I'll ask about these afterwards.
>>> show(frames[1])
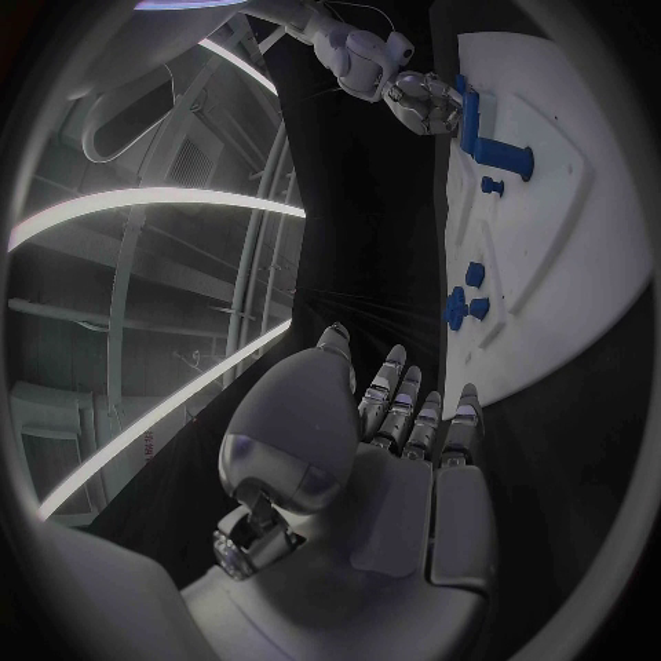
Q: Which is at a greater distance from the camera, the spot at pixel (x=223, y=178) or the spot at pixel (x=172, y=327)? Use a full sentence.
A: Depth comparison of the spot at pixel (x=223, y=178) and the spot at pixel (x=172, y=327): the farther is the spot at pixel (x=223, y=178).
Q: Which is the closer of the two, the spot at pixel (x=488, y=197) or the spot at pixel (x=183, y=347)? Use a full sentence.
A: Out of the spot at pixel (x=488, y=197) and the spot at pixel (x=183, y=347), closest to the camera is the spot at pixel (x=488, y=197).
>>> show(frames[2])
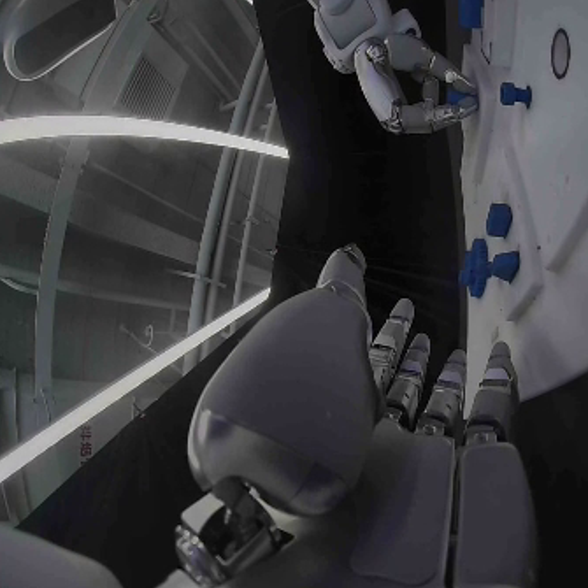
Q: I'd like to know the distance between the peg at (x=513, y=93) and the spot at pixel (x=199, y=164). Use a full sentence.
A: Measured point to point, the peg at (x=513, y=93) and the spot at pixel (x=199, y=164) are 287 cm apart.
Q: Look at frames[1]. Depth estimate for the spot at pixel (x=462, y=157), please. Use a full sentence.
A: The camera depth at the spot at pixel (x=462, y=157) is 19 cm.
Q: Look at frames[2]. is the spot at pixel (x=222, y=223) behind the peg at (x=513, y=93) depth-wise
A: Yes
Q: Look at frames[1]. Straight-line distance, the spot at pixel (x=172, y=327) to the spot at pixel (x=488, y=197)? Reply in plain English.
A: Straight-line distance, the spot at pixel (x=172, y=327) to the spot at pixel (x=488, y=197): 267 cm.
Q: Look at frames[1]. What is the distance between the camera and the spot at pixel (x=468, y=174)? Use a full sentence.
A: From the look of it, the spot at pixel (x=468, y=174) is 18 cm from the camera.
